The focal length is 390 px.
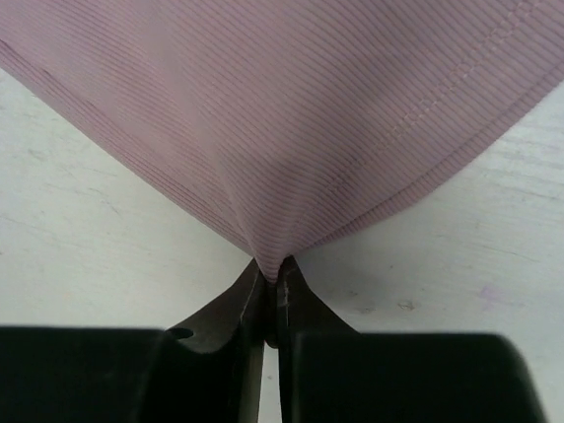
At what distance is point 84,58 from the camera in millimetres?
135

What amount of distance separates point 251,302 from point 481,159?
7.7 centimetres

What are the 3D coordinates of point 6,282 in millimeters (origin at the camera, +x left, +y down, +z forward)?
(152, 39, 214)

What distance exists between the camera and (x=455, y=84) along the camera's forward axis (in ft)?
0.343

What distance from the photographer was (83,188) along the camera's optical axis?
164 mm

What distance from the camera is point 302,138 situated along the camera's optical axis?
12.3 centimetres

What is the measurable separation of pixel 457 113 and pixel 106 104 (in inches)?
4.62

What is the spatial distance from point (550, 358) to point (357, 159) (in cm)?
10.1

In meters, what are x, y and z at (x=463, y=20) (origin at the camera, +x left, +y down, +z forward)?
(-0.046, -0.048, 0.097)

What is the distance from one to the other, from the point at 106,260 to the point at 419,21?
0.160 m

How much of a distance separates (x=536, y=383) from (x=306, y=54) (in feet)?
0.475

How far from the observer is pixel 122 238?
17.1 centimetres

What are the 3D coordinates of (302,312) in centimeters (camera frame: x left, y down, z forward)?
(-0.5, 2.3, 8.8)

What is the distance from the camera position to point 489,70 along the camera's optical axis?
3.94 inches

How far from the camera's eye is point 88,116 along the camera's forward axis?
14.5 centimetres

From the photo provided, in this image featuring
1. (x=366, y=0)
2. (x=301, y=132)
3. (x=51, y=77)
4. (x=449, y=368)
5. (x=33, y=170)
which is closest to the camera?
(x=449, y=368)

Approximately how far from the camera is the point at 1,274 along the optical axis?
0.695 feet

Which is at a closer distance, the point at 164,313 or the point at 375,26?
the point at 375,26

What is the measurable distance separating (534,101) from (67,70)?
14.9cm

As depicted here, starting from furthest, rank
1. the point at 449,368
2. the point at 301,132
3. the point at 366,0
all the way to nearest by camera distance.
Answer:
the point at 301,132, the point at 366,0, the point at 449,368

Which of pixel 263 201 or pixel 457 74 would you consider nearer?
pixel 457 74

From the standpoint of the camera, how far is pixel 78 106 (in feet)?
0.473
